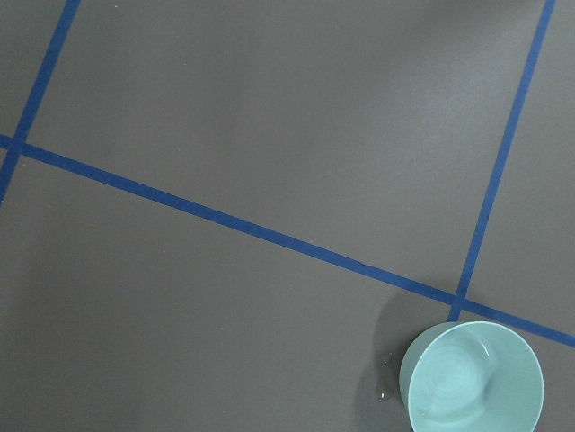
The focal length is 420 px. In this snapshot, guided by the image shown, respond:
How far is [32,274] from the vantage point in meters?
0.336

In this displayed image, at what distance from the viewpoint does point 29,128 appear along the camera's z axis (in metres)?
0.335

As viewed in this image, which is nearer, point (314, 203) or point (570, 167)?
point (314, 203)

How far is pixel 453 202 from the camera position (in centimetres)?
38.2

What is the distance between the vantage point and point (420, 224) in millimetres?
378

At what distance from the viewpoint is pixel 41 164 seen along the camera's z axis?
33.7 cm

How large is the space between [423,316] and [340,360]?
0.085 m

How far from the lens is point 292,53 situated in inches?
14.30

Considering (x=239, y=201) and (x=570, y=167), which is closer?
(x=239, y=201)

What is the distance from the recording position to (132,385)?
1.133ft

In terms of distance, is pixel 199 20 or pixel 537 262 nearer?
pixel 199 20

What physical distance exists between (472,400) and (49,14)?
489 mm

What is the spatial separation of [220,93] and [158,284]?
17.0cm

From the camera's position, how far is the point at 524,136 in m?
0.391

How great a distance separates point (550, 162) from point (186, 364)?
1.247ft

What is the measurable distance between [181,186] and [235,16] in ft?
0.502

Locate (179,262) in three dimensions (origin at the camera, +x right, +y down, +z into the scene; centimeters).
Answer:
(-9.1, 3.7, 35.1)

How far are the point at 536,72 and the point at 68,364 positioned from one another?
0.490 metres

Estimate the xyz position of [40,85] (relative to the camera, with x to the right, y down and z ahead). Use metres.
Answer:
(-0.200, -0.107, 0.336)

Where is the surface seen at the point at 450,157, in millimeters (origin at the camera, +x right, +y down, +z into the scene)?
(149, -56, 382)

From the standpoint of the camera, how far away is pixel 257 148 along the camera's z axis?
0.359 m
